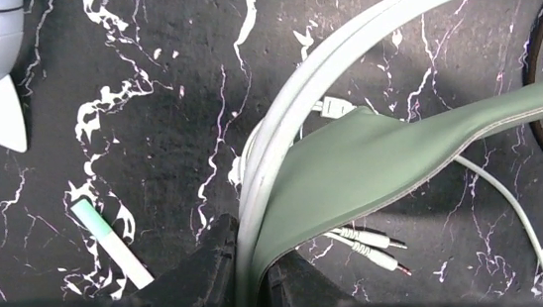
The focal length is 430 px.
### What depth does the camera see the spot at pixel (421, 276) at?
about 30.4 centimetres

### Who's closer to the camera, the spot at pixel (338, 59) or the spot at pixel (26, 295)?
the spot at pixel (338, 59)

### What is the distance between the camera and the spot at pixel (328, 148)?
about 12.0 centimetres

